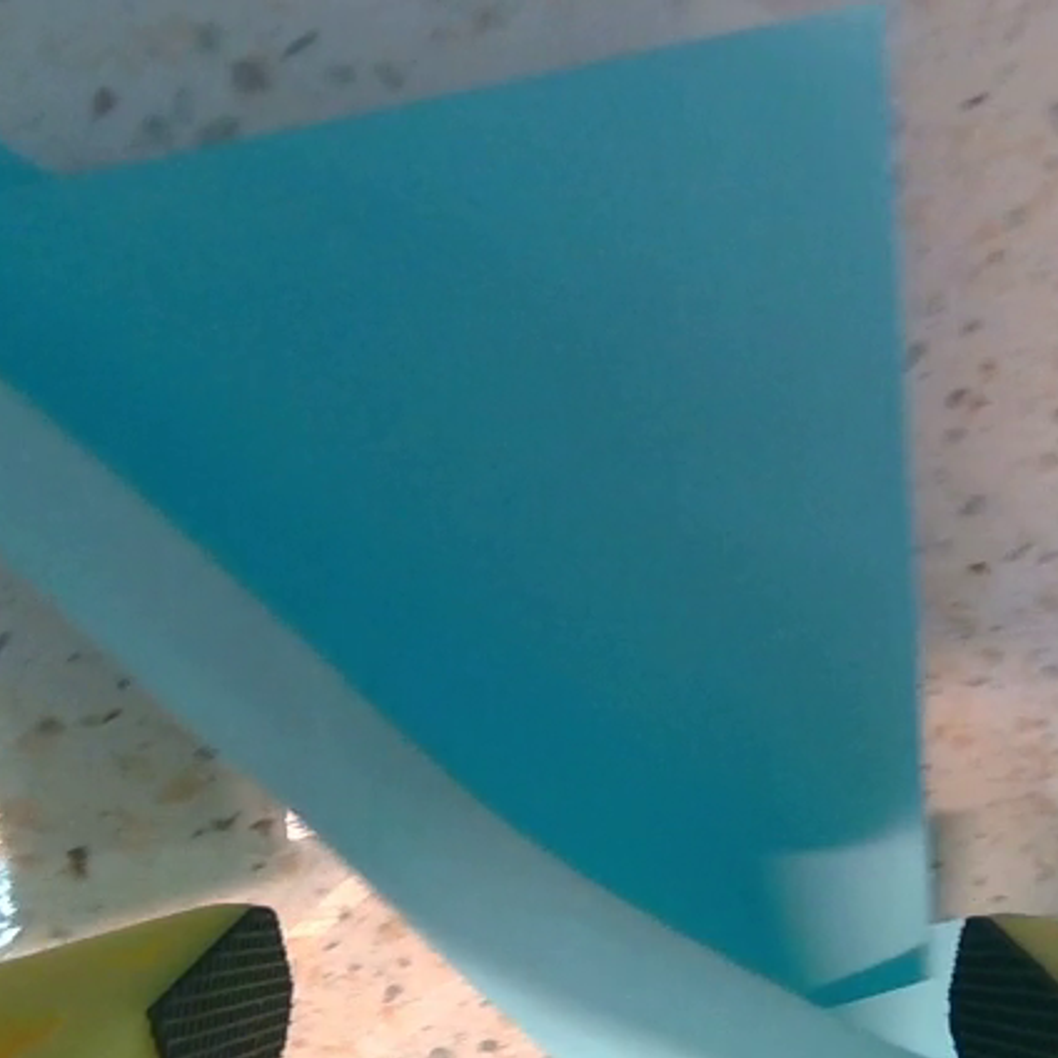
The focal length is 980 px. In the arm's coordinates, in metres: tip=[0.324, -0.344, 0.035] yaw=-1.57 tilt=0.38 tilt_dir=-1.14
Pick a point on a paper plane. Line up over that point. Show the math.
Paper plane: pixel (507, 500)
Going straight down, the gripper lands at: (571, 865)
Error right in the picture ≈ -0.006 m
Error up in the picture ≈ 0.041 m
Picture right, in the arm's axes = (cos(yaw), sin(yaw)) = (cos(-1.57), sin(-1.57)) = (0.001, -1.000)
Picture up, in the arm's axes = (-sin(yaw), cos(yaw)) = (1.000, 0.001)
Move = error right × picture right + error up × picture up = -0.006 × (0.001, -1.000) + 0.041 × (1.000, 0.001) = (0.041, 0.006) m
New position = tip + move = (0.324, -0.344) + (0.041, 0.006) = (0.365, -0.338) m
Distance to move = √(0.041² + 0.006²) = 0.041 m
Already lined up (within 0.02 m)? 0.041 ≥ 0.02, so no
